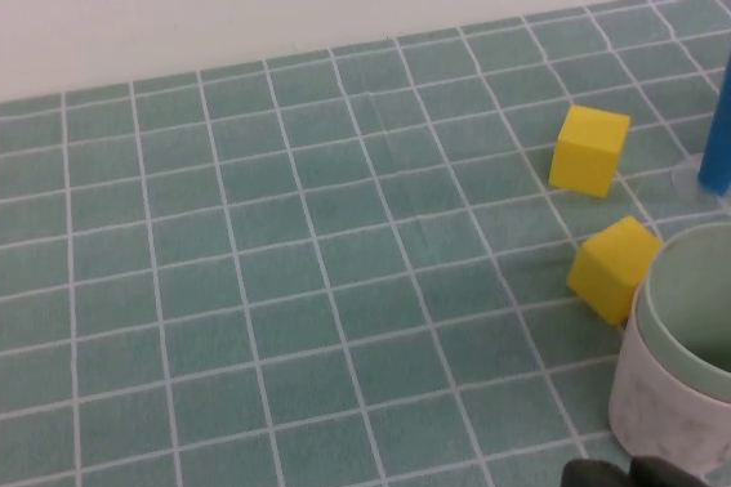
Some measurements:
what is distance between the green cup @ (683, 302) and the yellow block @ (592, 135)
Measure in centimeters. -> ~15.4 cm.
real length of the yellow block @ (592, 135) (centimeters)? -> ~5.0 cm.
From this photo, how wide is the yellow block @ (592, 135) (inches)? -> ~1.4 in.
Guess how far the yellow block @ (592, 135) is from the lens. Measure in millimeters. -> ~471 mm.
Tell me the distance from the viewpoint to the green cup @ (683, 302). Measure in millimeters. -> ~355 mm.
